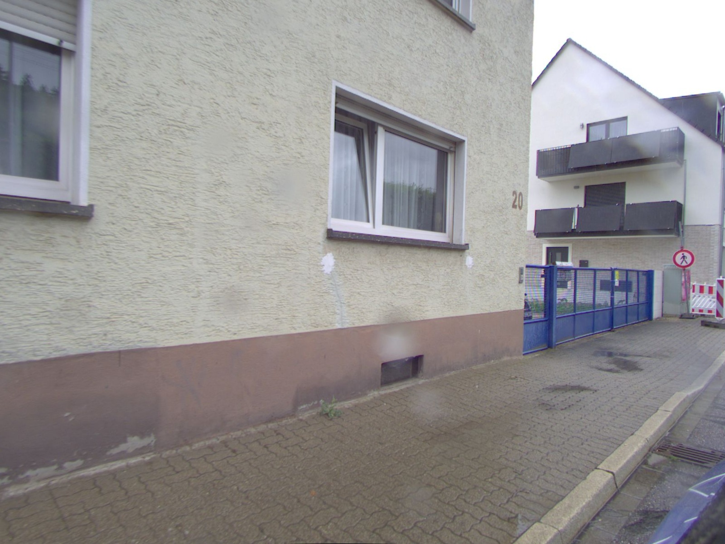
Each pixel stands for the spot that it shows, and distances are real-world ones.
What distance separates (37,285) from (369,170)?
359cm

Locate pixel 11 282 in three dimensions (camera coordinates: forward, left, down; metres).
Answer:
(2.51, 2.02, 0.06)

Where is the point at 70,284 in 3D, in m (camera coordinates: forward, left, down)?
(2.71, 1.81, 0.08)

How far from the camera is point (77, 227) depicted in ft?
8.98

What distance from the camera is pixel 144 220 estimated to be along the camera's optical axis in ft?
10.0

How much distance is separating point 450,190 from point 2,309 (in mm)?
5101

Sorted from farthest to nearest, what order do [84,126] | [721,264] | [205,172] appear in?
[721,264], [205,172], [84,126]

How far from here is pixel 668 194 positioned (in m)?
20.1

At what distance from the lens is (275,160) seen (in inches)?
151

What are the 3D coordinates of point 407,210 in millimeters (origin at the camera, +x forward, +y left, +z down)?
(6001, -597, -787)

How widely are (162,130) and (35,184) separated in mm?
859

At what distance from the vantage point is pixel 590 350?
8421 millimetres

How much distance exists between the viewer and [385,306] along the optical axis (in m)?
4.96

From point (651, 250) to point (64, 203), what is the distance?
75.5ft

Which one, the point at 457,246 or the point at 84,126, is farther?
the point at 457,246

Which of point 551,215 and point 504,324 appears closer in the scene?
point 504,324

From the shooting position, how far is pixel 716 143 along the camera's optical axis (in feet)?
62.2

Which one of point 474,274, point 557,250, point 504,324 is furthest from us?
point 557,250

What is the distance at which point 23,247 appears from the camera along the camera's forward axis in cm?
256

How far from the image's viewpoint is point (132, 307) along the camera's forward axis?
2979 mm

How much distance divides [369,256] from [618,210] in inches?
750

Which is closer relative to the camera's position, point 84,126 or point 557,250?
point 84,126

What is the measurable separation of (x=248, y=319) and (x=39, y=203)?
1.64m
